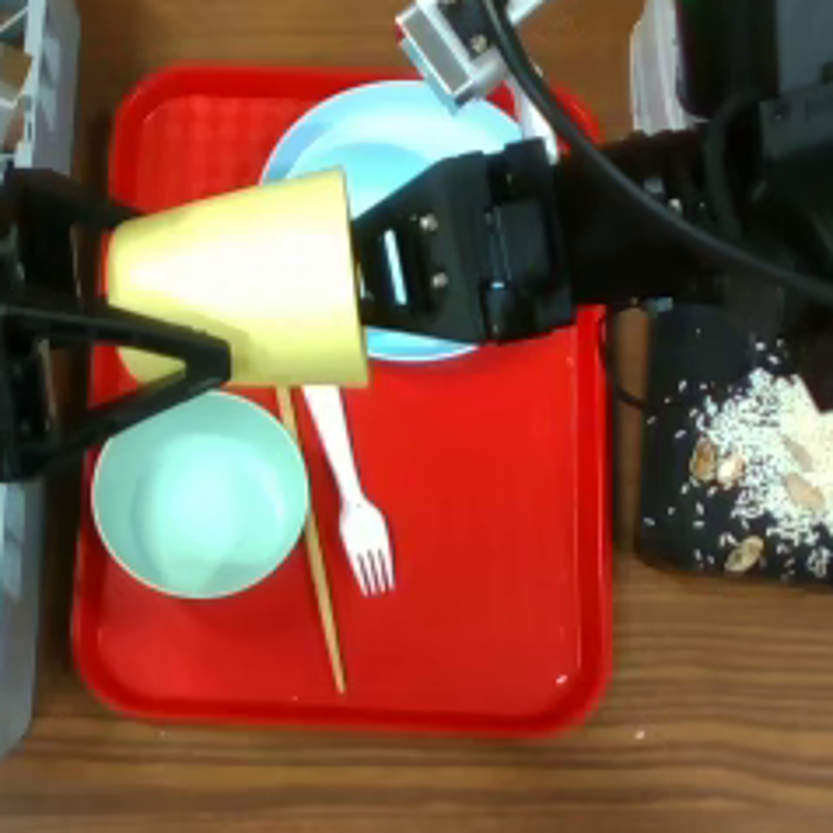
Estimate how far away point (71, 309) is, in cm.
50.2
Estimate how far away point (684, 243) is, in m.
0.55
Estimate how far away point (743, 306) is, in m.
0.51
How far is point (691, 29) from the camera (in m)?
0.53
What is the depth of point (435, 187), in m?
0.56
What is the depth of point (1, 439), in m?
0.51
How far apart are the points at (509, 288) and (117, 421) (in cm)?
13.8
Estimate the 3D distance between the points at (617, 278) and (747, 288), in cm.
6.1
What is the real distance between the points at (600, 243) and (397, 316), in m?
0.08
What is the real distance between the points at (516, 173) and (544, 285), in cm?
3.8
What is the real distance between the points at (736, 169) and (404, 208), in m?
0.11
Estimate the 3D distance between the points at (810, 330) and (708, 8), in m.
0.11
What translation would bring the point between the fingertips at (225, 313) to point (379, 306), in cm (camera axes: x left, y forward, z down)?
-5.5, 2.3, -0.4
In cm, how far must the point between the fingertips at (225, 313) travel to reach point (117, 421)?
6.2
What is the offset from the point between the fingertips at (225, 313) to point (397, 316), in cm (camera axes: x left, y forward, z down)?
-6.1, 2.0, 0.0
